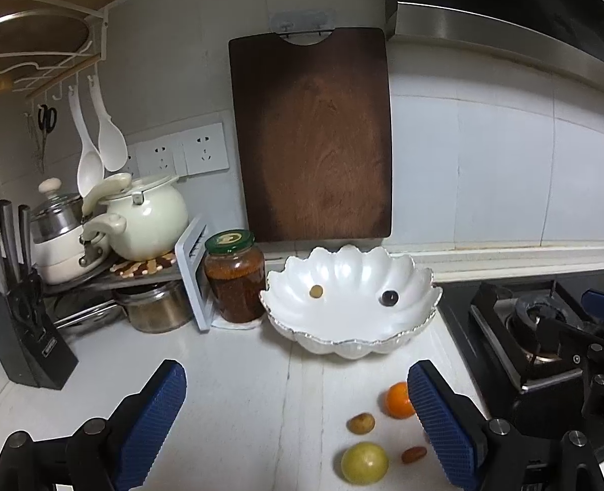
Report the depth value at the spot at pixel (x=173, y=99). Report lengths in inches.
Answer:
20.3 in
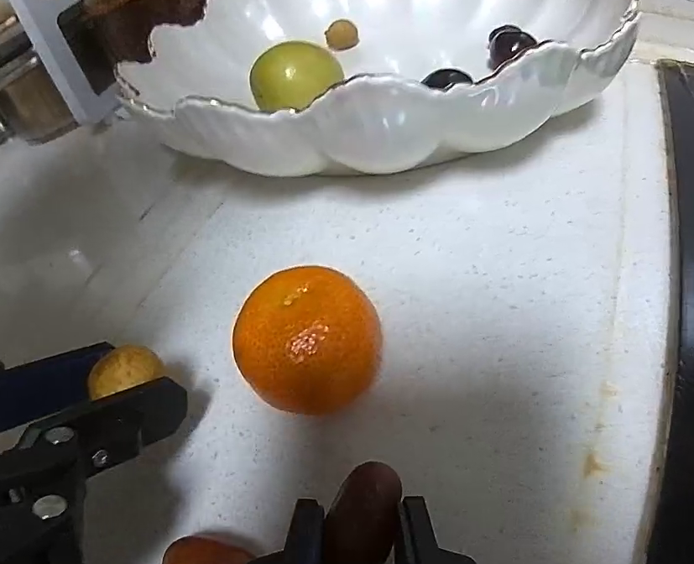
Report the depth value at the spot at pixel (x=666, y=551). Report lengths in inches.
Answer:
4.0 in
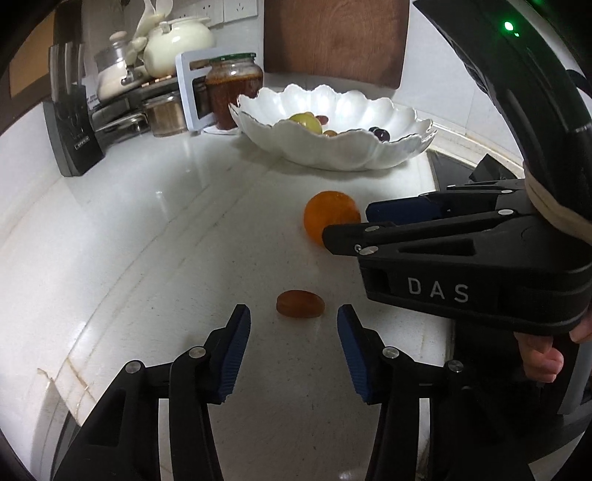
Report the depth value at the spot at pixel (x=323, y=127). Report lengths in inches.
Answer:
13.8 in
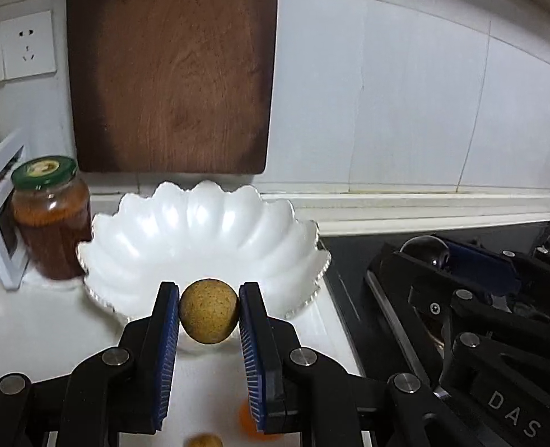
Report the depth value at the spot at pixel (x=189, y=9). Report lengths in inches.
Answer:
13.8 in
